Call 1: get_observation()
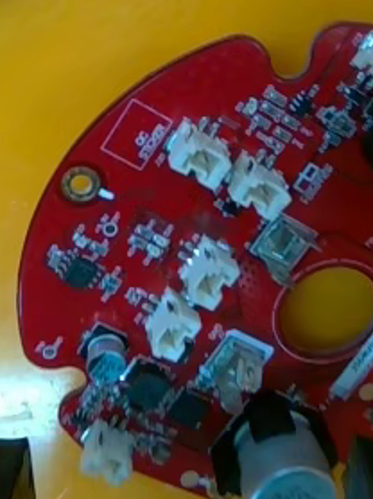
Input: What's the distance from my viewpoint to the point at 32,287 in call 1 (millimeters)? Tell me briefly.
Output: Roughly 117 mm from the viewpoint.
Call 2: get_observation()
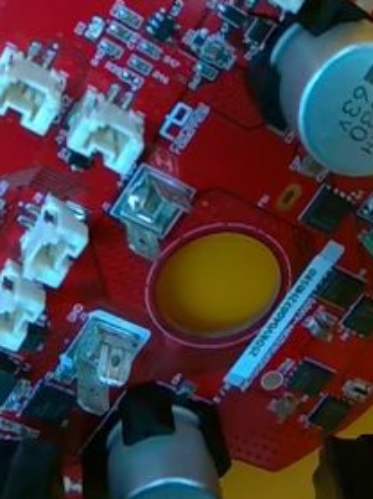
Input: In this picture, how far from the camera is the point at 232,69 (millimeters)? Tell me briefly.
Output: Maybe 83 mm.
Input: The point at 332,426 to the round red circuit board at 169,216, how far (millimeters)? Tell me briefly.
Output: 49 mm
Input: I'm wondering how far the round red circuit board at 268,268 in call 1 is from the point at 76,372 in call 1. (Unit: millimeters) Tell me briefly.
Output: Straight line: 46 mm.
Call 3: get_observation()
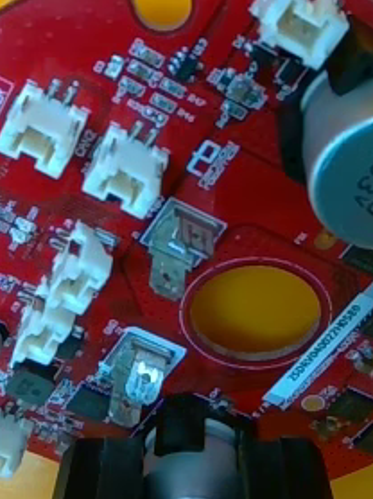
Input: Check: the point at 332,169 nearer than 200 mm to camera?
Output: Yes
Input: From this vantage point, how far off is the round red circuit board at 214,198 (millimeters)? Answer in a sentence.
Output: The camera is 93 mm from the round red circuit board at 214,198.
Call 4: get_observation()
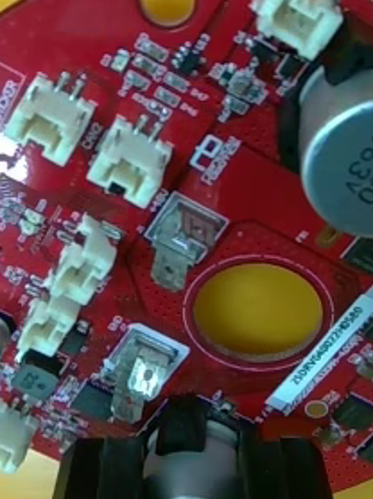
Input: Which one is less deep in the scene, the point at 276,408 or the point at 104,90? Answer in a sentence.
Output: The point at 104,90 is closer to the camera.
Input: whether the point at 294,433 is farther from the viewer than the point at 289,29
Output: Yes
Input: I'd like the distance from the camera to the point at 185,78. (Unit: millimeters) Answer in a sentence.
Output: It's about 86 mm away.
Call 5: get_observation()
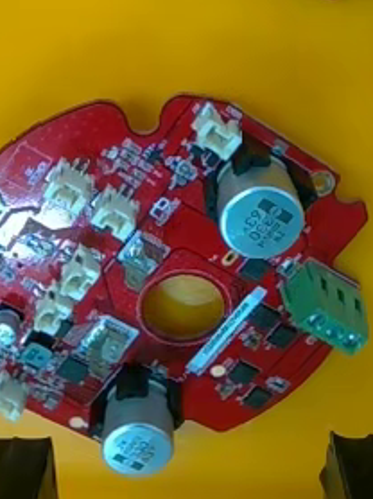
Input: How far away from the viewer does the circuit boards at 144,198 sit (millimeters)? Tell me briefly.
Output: Around 147 mm.
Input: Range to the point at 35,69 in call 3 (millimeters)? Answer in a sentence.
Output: I'd say 83 mm.
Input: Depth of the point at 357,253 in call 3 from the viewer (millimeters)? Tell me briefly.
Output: Looks like 97 mm.
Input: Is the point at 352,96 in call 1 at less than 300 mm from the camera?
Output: Yes
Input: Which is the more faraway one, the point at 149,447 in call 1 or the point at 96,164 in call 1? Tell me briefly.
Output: Probably the point at 149,447 in call 1.
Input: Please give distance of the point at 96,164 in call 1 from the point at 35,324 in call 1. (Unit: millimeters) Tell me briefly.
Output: 31 mm
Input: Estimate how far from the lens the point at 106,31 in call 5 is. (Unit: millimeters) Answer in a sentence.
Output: The point at 106,31 in call 5 sits about 142 mm away.
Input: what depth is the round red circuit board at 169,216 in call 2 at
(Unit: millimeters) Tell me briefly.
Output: About 93 mm from the camera.
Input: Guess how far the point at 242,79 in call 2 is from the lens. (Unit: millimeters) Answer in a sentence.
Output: That's 84 mm.
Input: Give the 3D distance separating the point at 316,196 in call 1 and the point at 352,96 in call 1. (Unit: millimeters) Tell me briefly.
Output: Approximately 17 mm.
